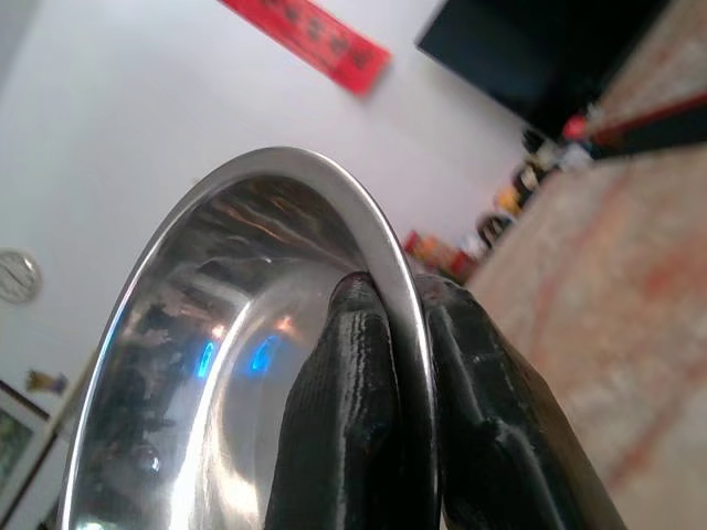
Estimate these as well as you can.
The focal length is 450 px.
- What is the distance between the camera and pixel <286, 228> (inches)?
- 5.8 inches.
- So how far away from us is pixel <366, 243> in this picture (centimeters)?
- 9.0 centimeters.
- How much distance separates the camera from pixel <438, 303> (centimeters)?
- 7.6 centimeters.
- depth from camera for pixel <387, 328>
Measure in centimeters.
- 7.3 centimeters.
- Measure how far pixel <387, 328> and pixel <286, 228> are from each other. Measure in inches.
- 3.3 inches.
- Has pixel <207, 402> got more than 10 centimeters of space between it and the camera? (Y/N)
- Y.
